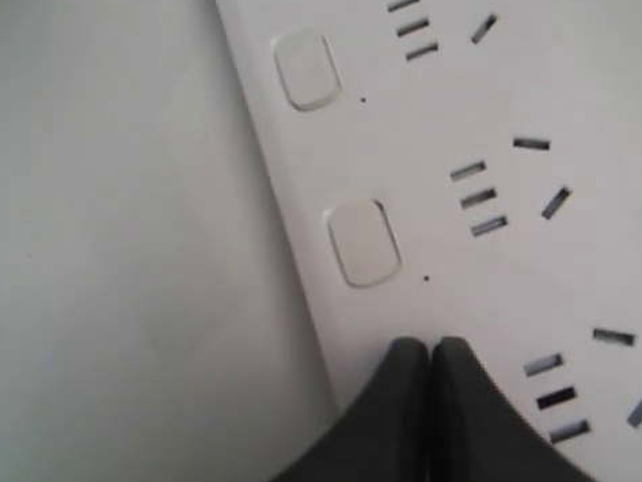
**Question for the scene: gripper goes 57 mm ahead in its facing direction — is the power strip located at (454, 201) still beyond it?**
No.

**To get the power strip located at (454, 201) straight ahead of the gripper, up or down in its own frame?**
Up.

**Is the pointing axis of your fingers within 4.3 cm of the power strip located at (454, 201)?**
Yes.

